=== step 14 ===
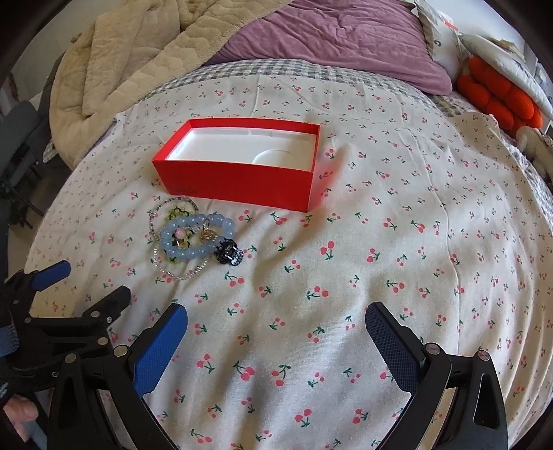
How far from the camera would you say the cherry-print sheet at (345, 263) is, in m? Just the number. 0.188
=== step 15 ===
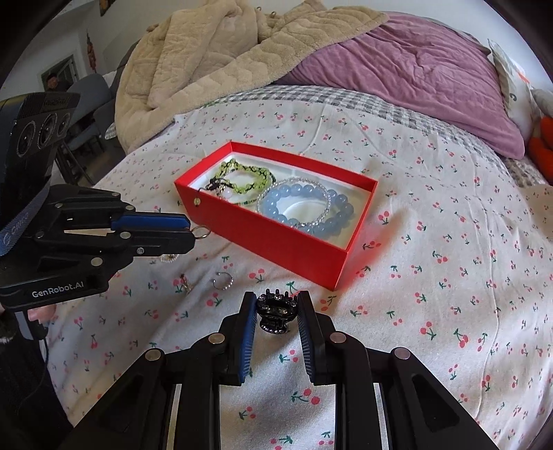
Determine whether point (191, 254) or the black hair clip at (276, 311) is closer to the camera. black hair clip at (276, 311)
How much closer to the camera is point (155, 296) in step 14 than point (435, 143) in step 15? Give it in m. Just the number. 0.073
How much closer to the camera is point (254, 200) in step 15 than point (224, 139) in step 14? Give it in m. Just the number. 0.047
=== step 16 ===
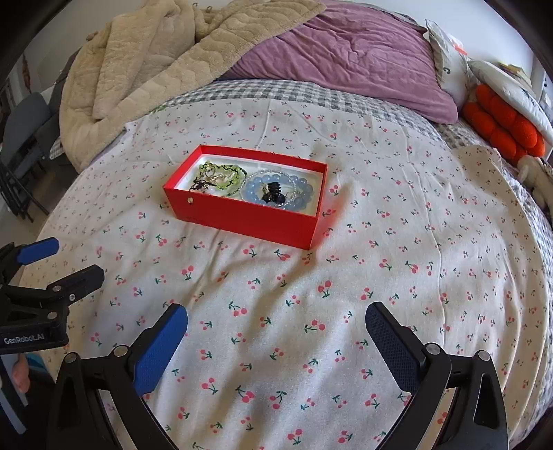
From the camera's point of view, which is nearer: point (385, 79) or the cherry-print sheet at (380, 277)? cherry-print sheet at (380, 277)
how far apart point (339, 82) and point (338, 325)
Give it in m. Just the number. 0.627
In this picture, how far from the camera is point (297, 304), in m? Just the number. 0.201
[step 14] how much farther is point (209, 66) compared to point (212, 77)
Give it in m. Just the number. 0.069
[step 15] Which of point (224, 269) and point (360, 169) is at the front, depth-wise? point (224, 269)
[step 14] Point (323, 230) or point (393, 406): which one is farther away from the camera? point (323, 230)
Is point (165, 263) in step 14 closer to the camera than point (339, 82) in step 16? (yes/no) Yes.
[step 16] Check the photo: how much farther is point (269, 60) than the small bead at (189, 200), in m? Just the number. 0.245
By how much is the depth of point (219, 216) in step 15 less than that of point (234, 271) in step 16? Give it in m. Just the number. 0.033
